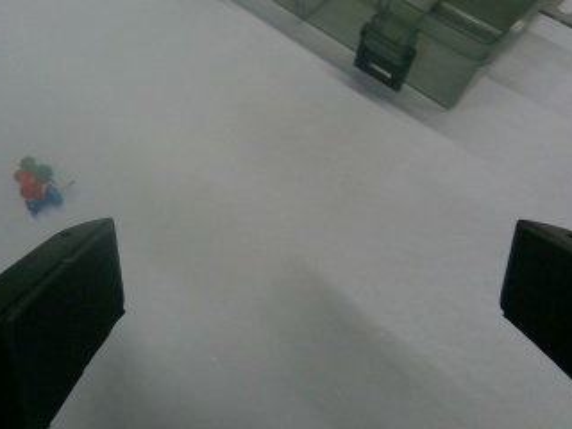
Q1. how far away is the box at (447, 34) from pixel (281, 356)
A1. 14.6 cm

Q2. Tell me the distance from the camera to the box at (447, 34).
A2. 16.2 cm

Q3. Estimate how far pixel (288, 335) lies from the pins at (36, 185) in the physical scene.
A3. 13.3 cm

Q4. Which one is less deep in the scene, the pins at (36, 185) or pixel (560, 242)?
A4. Pixel (560, 242)

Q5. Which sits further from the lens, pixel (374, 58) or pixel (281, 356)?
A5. Pixel (374, 58)

